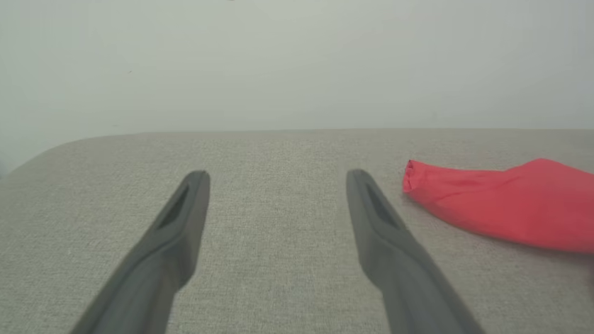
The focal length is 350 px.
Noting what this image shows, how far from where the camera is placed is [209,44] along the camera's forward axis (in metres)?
0.628

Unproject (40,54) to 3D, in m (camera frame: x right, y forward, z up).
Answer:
(-0.507, 0.648, 0.221)

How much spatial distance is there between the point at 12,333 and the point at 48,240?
9.6 cm

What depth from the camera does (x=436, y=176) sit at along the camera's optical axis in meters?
0.349

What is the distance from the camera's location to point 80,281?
26.3cm

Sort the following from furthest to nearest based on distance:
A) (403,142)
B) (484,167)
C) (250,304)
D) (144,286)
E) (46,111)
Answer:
(46,111), (403,142), (484,167), (250,304), (144,286)

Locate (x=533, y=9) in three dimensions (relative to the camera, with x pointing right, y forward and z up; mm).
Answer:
(407, 578, 271)

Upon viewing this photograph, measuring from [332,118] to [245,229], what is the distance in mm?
433

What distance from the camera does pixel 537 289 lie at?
0.241 m

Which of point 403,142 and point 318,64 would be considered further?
point 318,64

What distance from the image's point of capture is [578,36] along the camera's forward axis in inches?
23.46

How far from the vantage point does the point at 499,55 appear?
0.619 m

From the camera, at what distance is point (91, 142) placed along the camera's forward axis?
508 mm

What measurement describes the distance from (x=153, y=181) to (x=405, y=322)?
0.363 meters

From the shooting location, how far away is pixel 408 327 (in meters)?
0.067

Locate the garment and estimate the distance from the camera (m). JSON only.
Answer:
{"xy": [547, 206], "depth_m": 0.275}

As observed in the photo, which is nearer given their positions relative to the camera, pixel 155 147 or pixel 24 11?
pixel 155 147

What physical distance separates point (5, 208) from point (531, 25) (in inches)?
32.25
